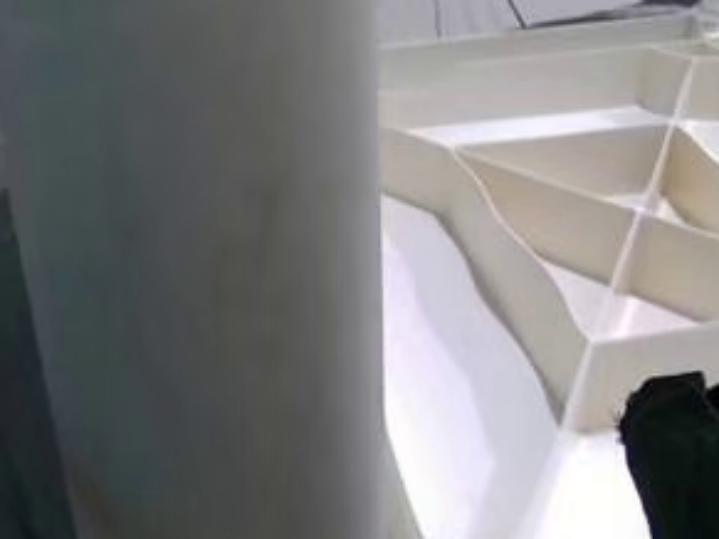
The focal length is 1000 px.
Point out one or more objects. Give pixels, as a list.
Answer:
- leg [196, 280]

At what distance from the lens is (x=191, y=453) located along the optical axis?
0.099 metres

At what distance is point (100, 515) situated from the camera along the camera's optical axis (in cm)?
10.0

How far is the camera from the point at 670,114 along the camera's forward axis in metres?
0.501

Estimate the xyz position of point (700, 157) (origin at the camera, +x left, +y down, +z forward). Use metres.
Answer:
(-0.130, -0.043, 0.410)

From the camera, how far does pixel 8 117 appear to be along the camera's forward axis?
0.093 m

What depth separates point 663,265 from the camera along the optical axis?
0.345 m

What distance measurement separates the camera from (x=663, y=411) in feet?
0.326

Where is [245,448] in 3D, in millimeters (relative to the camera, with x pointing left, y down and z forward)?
(12, 18, 100)

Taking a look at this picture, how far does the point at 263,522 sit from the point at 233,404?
0.049ft

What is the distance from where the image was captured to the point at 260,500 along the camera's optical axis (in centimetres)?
10.3

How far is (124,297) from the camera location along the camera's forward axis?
9.4 cm
